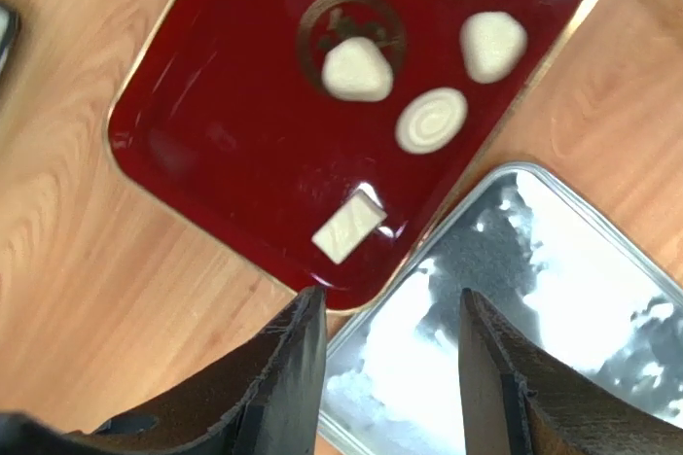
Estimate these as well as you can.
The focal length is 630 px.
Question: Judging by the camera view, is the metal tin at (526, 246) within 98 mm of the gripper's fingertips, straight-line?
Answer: no

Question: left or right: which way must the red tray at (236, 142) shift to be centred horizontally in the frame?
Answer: right

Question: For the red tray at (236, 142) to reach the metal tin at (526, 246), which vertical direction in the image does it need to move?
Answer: down

